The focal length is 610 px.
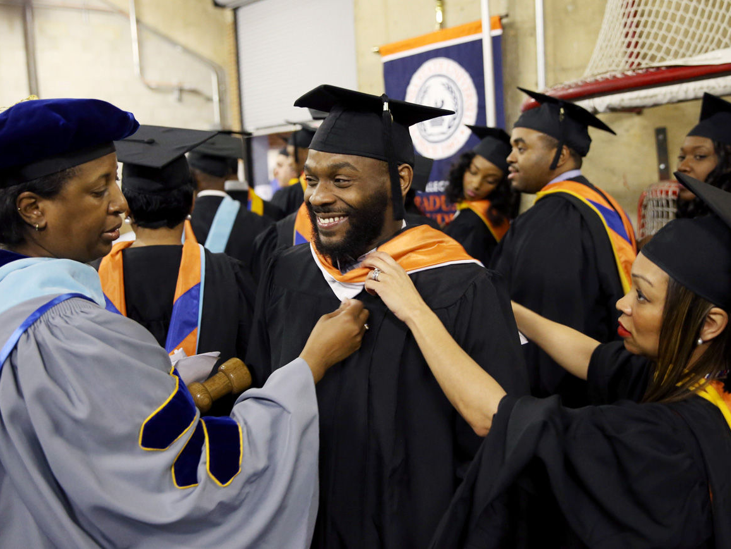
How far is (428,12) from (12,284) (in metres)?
5.95

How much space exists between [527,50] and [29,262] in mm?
5245

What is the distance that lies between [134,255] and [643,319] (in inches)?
70.5

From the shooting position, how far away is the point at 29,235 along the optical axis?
4.30ft

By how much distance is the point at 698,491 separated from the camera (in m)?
1.23

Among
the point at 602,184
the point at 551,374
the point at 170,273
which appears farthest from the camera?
the point at 602,184

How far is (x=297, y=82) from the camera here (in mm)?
8637

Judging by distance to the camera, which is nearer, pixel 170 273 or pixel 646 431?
pixel 646 431

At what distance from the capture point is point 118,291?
2257mm

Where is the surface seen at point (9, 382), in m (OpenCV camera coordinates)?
(-0.65, 0.20, 1.11)

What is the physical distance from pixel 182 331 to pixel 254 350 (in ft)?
1.66

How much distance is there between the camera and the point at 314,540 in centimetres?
162

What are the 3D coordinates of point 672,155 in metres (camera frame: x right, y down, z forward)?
(2.43, -0.94, 4.77)

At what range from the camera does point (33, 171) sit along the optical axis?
1.27 m

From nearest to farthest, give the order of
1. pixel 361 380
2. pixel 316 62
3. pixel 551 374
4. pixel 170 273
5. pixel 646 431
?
pixel 646 431 → pixel 361 380 → pixel 170 273 → pixel 551 374 → pixel 316 62

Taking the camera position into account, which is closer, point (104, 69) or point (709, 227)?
point (709, 227)

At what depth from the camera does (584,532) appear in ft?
4.03

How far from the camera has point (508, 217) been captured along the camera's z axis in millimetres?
4535

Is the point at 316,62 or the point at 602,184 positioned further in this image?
the point at 316,62

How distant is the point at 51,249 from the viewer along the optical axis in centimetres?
133

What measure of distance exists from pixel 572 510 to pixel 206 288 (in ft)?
5.23

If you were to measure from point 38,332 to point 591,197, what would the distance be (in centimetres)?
274

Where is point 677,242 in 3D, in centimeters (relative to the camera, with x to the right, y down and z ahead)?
(74, -8, 142)
